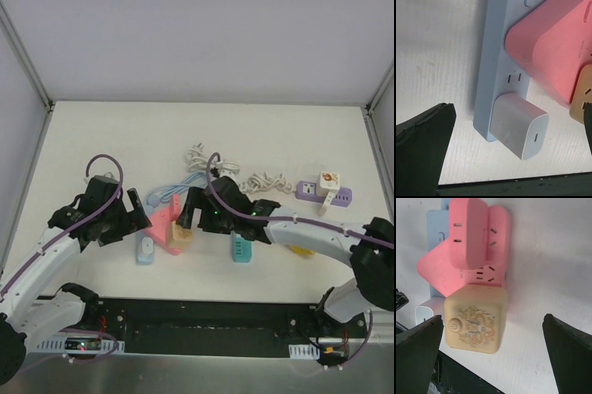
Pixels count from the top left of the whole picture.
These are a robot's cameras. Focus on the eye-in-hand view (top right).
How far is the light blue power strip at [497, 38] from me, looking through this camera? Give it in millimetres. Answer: ~183 millimetres
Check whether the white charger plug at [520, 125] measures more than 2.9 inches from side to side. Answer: no
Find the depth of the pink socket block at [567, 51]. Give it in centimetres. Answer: ~18.6 centimetres
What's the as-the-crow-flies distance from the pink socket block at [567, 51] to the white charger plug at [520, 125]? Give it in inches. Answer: ~2.8 inches
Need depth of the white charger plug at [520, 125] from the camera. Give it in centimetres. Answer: ~18.2 centimetres
